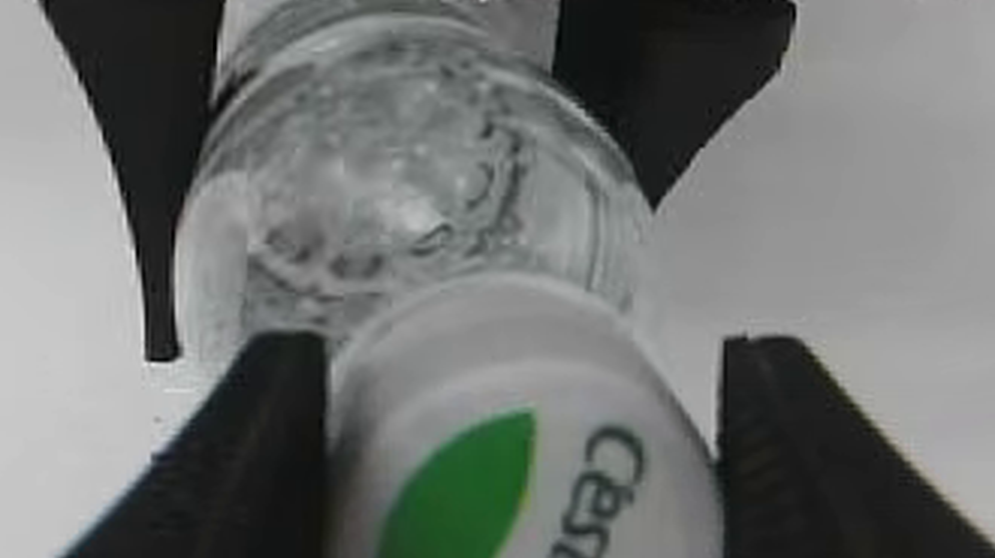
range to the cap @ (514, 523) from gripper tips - 1.7 cm
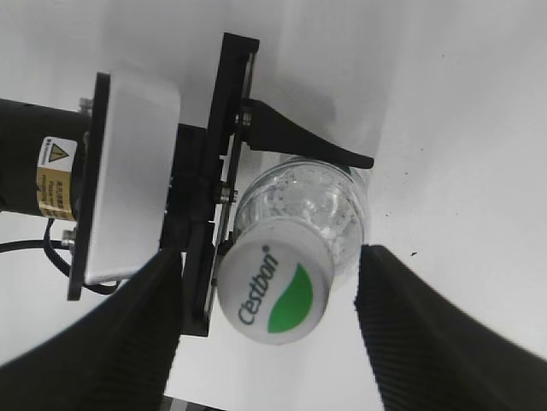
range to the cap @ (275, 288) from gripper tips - 1.1 cm
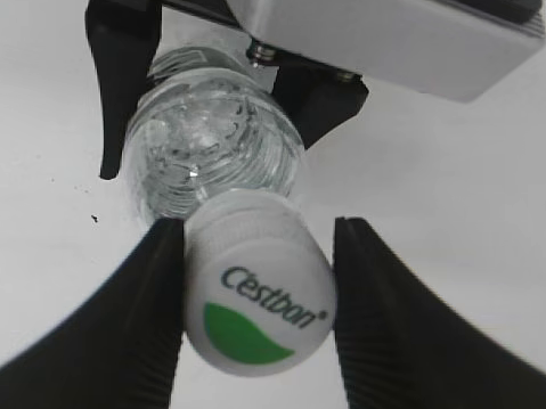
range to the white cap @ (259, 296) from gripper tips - 1.8 cm
